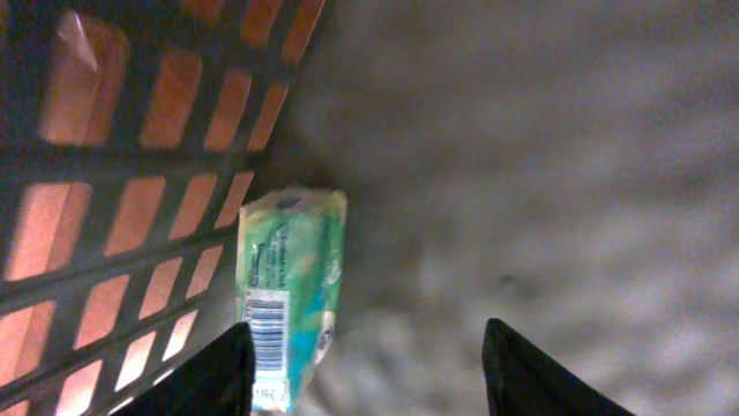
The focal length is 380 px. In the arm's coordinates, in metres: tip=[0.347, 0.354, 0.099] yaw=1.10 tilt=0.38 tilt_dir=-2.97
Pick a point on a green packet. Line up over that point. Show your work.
Green packet: at (289, 266)
Going straight down, the gripper lands at: (407, 260)
Gap right in the picture ~ -0.033 m
Gap up in the picture ~ 0.010 m
Picture right, in the arm's axes = (cos(yaw), sin(yaw)) = (cos(1.10), sin(1.10)) = (0.454, 0.891)
Picture up, in the arm's axes = (-sin(yaw), cos(yaw)) = (-0.891, 0.454)
Move = gap right * picture right + gap up * picture up = -0.033 * (0.454, 0.891) + 0.010 * (-0.891, 0.454) = (-0.024, -0.025) m
Target = tip + move = (0.347, 0.354) + (-0.024, -0.025) = (0.323, 0.329) m
Distance to move = sqrt((-0.024)**2 + (-0.025)**2) = 0.035 m
Already lined up (within 0.02 m)? 0.035 >= 0.02, so no
